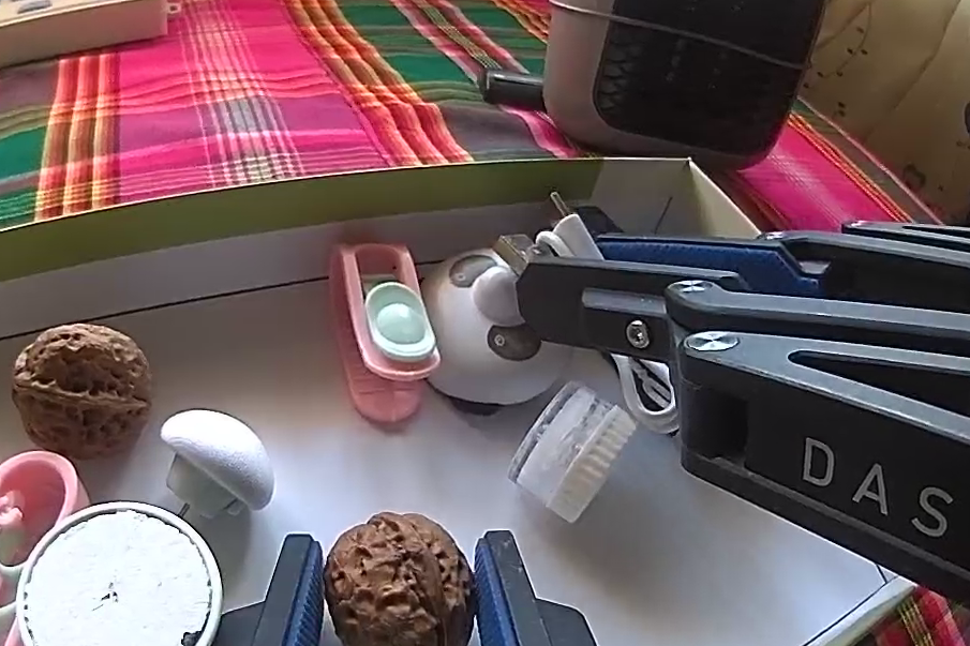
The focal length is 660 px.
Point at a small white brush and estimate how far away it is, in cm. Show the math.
Pixel: (570, 445)
Edges: (538, 501), (603, 400)
Apparent span = √((603 − 538)² + (501 − 400)²) = 120 px
Physical span ≈ 2.5 cm
Depth = focal length × physical span / apparent span = 660 × 2.5 / 120 = 13.8 cm
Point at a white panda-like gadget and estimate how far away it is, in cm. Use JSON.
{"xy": [488, 343], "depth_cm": 15.4}
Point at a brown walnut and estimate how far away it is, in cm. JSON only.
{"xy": [399, 589], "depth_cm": 10.6}
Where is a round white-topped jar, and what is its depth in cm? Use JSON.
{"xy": [120, 600], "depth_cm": 9.0}
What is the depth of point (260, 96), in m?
0.252
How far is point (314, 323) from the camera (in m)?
0.173
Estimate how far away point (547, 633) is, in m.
0.090
